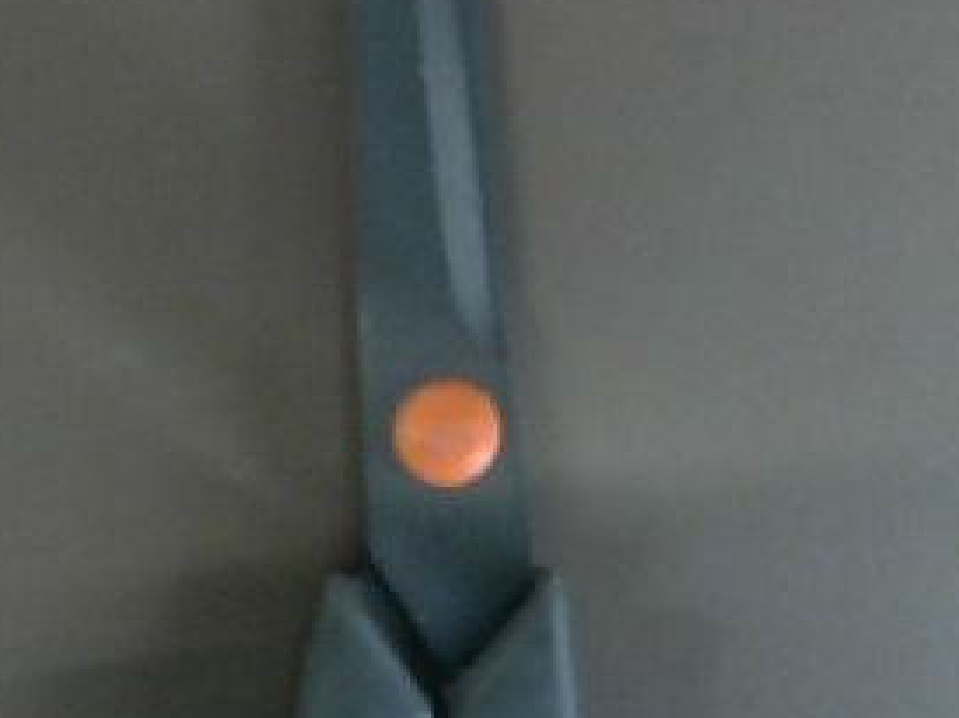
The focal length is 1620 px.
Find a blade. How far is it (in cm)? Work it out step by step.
Location: (449, 558)
Endpoints: (353, 99), (493, 89)
Span in pixels = sqrt((493 - 353)^2 + (99 - 89)^2) = 140 px
True span: about 1.3 cm
Distance from the camera = focal length * true span / span in pixels = 1620 * 1.3 / 140 = 15.0 cm
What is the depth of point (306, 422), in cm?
15.6
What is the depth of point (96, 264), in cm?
15.1
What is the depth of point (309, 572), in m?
0.158
